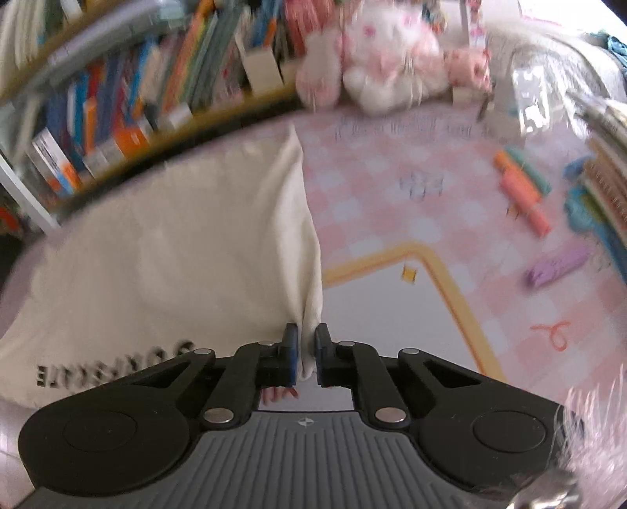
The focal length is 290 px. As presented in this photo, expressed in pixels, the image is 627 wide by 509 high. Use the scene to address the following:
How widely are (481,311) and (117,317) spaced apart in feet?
1.076

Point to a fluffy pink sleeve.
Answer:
[592, 439]

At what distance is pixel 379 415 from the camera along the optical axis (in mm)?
55

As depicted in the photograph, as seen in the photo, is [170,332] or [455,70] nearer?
[170,332]

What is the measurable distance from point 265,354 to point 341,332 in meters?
0.111

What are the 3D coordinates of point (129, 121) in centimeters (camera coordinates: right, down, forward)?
(-33.5, -26.9, 44.6)

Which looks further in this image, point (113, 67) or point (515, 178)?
point (113, 67)

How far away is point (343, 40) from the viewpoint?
1.014ft

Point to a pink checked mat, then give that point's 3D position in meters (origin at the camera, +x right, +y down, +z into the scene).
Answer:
[392, 204], at (0.083, -0.052, 0.258)

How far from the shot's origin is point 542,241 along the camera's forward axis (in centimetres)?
18.9

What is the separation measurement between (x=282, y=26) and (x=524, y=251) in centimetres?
47.5

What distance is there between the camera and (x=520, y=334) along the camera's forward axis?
15.5 centimetres

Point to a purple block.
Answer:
(557, 266)

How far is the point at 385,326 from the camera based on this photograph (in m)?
0.191

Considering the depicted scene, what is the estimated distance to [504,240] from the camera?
0.660 ft

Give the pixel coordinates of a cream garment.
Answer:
[176, 243]

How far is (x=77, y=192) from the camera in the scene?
458mm

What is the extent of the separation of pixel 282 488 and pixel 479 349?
173 mm

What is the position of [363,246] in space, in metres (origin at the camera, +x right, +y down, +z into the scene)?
(0.049, -0.011, 0.237)

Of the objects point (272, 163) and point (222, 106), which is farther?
point (222, 106)

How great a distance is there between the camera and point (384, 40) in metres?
0.295
